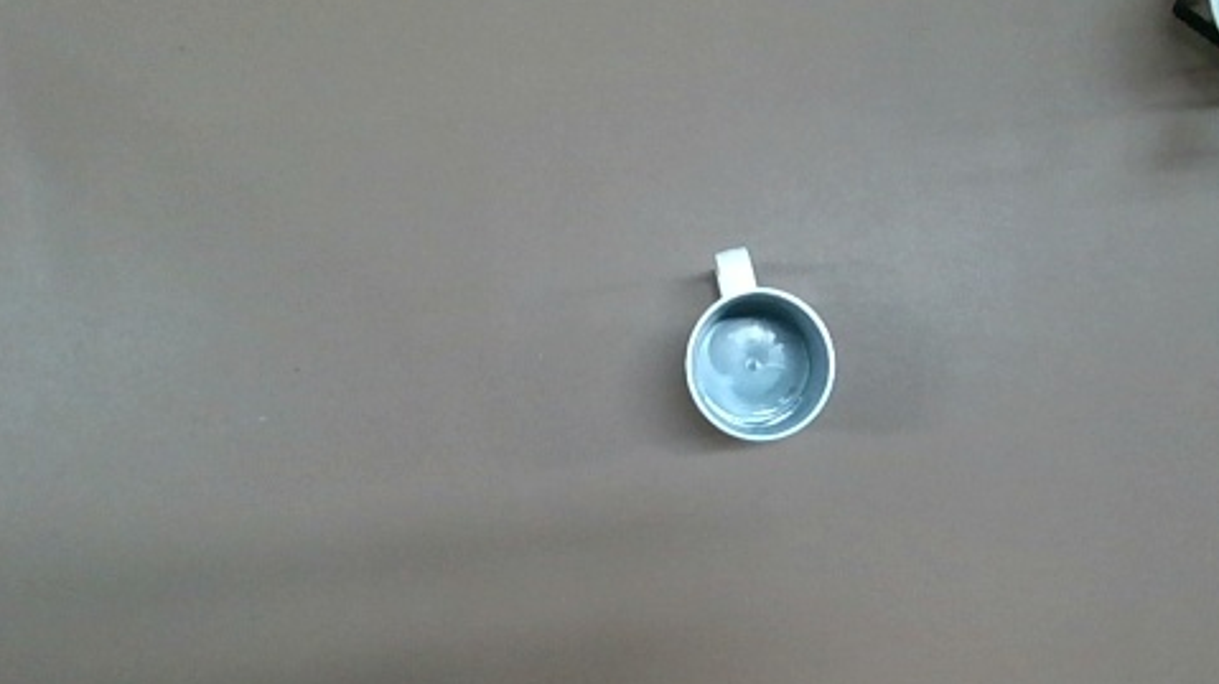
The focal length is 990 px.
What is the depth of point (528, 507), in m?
0.639
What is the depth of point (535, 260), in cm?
62.0
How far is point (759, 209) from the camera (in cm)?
61.8
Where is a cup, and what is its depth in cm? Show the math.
Location: (759, 367)
Endpoints: (735, 438), (783, 293)
Apparent size = √((783 − 735)² + (438 − 293)²) = 153 px
True size ≈ 9.0 cm
Depth = focal length × true size / apparent size = 990 × 9.0 / 153 = 58.2 cm
